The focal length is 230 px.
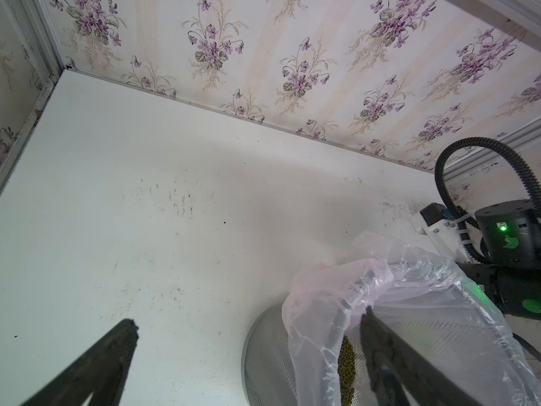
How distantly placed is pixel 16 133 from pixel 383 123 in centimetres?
85.5

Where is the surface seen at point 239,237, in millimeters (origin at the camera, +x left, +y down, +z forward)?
(66, 64, 459)

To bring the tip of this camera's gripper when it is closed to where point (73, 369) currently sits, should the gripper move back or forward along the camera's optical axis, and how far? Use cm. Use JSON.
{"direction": "back", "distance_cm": 3.2}

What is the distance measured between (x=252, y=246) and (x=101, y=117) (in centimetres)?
39.3

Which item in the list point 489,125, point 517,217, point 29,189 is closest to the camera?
point 517,217

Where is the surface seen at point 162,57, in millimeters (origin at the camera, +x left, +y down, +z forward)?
(228, -287, 457)

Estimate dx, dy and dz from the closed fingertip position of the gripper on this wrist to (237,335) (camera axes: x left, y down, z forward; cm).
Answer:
(4.9, 16.3, 29.5)

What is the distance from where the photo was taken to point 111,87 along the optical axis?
0.466 meters

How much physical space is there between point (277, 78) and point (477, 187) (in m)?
0.767

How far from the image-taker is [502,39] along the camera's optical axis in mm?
505

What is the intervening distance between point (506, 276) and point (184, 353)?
1.389 feet

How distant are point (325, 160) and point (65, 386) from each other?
645 millimetres

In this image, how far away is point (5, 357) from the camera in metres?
0.265

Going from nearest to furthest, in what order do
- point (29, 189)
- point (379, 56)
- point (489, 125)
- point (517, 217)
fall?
1. point (517, 217)
2. point (29, 189)
3. point (379, 56)
4. point (489, 125)

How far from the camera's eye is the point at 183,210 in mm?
433

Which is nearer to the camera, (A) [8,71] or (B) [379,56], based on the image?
(A) [8,71]

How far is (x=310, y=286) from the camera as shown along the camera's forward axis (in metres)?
0.229

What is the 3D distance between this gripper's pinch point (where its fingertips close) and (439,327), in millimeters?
282

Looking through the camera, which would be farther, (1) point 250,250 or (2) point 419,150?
(2) point 419,150

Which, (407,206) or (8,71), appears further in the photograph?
(407,206)

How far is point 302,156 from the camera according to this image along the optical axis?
62.0cm

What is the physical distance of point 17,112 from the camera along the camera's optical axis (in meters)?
0.382

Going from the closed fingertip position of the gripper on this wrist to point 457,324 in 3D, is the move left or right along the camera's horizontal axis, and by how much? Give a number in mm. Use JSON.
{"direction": "right", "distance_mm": 206}

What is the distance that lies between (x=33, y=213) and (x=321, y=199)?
568 millimetres

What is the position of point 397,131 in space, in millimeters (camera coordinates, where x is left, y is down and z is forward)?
(-366, -197, 702)

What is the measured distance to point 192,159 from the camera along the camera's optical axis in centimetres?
48.3

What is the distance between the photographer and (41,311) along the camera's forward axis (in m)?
0.295
